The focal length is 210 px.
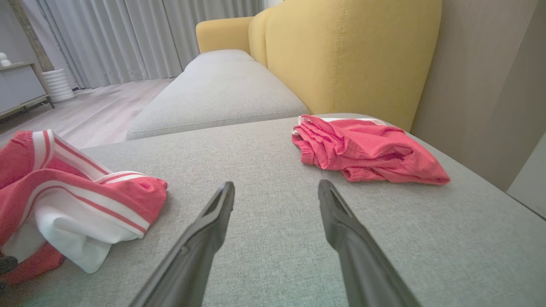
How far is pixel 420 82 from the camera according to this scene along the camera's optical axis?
58.4 cm

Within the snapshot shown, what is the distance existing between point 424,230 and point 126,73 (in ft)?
13.545

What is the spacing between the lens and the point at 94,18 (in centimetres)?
274.9

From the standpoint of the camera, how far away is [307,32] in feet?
2.112

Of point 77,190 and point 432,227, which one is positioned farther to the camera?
point 432,227

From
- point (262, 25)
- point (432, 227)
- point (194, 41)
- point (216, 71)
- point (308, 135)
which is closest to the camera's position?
point (432, 227)

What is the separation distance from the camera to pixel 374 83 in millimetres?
558

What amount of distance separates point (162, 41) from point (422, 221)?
3.862 m

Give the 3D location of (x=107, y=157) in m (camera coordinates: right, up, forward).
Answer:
(-0.269, 0.020, 0.335)

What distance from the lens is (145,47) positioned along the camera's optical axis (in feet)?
9.943

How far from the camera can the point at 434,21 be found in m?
0.499

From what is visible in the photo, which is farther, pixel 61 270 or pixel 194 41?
pixel 194 41

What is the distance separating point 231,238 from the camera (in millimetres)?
194

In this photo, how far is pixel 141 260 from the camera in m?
0.180

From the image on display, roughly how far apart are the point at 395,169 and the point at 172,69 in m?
3.807

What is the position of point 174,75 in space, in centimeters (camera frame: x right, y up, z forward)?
(-156.4, 151.1, 329.5)

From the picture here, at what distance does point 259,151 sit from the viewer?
0.319 metres

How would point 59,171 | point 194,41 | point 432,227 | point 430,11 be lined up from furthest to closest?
point 194,41
point 430,11
point 432,227
point 59,171

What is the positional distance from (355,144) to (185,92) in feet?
2.283

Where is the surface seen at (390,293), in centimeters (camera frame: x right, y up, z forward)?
(3.2, -3.3, 5.6)

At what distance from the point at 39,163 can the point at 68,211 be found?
0.063 meters

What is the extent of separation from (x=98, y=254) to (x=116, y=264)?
0.017 m

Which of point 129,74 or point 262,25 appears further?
point 129,74
